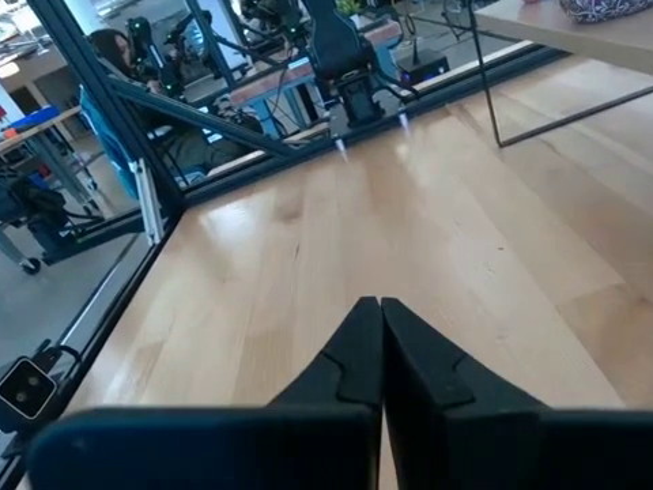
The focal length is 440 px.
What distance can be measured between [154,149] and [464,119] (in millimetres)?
502

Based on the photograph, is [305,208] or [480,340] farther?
[305,208]

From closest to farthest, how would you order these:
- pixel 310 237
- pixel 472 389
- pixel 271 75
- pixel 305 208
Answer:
pixel 472 389
pixel 310 237
pixel 305 208
pixel 271 75

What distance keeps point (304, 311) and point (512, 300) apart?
0.173 metres

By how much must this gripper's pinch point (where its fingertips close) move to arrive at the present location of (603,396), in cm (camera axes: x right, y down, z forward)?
(12.9, 6.0, 11.3)

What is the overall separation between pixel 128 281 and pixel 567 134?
571 mm

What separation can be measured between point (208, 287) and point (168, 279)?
0.311 ft

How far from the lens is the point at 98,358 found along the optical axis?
46.9 centimetres

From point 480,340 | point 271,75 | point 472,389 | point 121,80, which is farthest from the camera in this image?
point 271,75

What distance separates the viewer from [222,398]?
13.36 inches

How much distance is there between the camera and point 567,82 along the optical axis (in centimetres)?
56.9

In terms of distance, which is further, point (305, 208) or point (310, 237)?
point (305, 208)

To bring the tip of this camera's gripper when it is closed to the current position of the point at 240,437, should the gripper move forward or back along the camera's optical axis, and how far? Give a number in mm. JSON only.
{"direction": "back", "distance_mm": 74}

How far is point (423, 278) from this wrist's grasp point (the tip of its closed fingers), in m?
0.260

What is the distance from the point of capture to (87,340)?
50.7cm

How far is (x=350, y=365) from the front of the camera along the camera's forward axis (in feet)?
0.232

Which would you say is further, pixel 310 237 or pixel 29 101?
pixel 29 101

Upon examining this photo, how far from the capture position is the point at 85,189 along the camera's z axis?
424.8cm

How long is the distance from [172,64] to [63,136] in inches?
109.21

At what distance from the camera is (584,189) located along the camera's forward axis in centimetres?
36.9

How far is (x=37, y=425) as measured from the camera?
1.296ft

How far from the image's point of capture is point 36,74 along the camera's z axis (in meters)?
3.873

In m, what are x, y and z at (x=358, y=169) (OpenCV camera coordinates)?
(0.045, -0.105, 0.612)

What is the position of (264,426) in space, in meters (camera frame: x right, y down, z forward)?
(-0.005, 0.014, 0.035)

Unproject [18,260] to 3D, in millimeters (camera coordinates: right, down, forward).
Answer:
(-2526, 128, 3686)

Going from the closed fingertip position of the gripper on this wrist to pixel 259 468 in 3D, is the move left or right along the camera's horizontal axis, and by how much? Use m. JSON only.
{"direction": "left", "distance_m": 0.020}

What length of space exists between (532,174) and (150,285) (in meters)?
0.470
